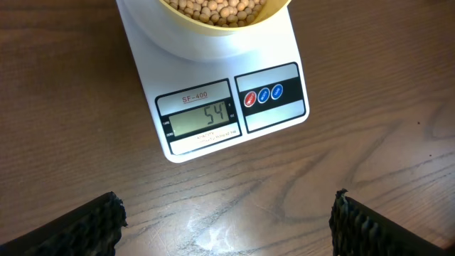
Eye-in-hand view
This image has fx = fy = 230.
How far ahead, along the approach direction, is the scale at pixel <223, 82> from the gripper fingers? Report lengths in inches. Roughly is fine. It's 5 inches.
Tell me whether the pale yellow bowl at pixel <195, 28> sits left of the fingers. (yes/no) Yes
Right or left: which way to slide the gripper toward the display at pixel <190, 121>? Easy: left.
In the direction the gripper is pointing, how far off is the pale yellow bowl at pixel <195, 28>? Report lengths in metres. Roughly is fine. Estimated 0.09 metres.
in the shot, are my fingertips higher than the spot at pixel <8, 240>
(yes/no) Yes.
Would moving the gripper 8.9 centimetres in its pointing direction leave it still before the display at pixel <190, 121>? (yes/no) Yes
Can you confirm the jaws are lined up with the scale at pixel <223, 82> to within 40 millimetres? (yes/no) Yes
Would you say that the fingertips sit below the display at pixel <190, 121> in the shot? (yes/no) Yes.
